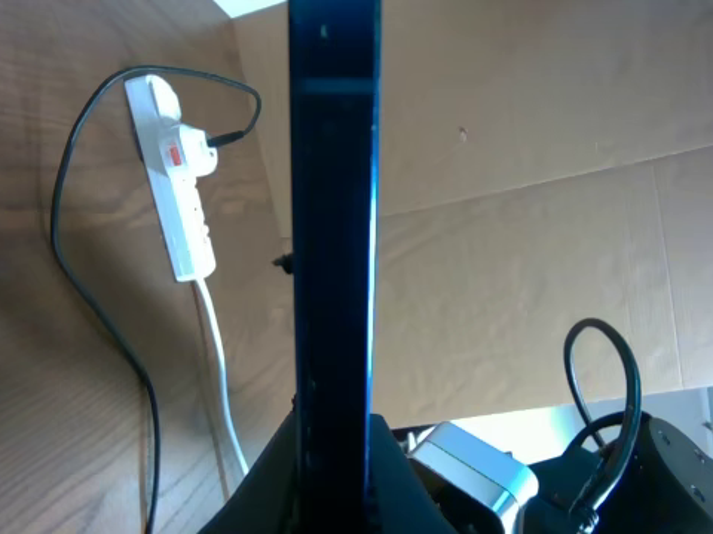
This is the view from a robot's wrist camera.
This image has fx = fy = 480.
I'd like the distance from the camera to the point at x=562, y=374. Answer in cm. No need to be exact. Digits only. 91
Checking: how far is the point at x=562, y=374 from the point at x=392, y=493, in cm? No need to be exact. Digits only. 94
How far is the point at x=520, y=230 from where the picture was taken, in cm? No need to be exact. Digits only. 88
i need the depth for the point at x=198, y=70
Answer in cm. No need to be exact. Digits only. 66
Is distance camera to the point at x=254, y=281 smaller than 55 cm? No.
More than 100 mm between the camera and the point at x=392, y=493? No.
